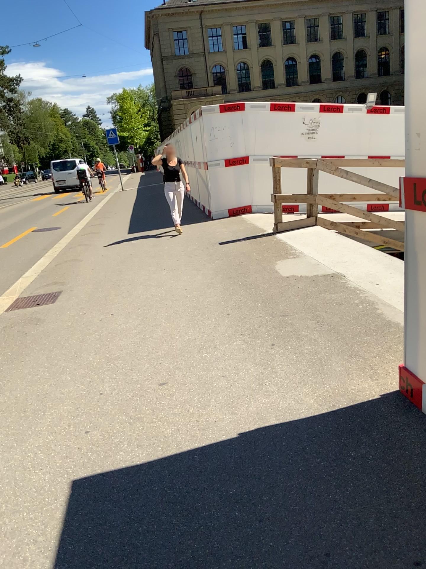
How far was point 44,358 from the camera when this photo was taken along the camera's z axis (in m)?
3.55

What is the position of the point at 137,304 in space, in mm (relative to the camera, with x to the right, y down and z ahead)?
(-718, 204, 4449)

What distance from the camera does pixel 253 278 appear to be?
4812 mm

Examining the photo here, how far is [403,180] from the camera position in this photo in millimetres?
2172

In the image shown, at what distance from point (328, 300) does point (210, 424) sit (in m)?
1.88

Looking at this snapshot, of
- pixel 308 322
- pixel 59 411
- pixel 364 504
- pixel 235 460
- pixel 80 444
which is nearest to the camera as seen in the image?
pixel 364 504

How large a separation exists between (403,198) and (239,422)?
53.4 inches

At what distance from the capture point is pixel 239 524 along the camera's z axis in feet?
5.81

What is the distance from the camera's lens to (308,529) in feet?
5.60

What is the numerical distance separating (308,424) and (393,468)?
47cm

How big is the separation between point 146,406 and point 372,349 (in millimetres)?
1465

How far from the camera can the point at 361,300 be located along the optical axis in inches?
152

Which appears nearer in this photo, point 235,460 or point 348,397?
point 235,460

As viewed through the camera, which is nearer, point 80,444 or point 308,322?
point 80,444

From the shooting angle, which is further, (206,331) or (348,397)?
(206,331)

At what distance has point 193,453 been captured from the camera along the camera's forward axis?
223 cm

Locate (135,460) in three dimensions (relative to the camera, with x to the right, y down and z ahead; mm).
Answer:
(-372, 840, 2242)

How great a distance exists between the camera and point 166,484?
205cm

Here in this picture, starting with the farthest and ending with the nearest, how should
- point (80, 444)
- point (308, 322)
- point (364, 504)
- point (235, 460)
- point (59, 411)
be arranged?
1. point (308, 322)
2. point (59, 411)
3. point (80, 444)
4. point (235, 460)
5. point (364, 504)

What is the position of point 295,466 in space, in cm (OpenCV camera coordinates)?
(35, 80, 205)

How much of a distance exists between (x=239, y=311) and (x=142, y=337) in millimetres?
851

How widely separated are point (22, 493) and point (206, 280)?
10.1ft

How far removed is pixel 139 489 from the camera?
2.04 m
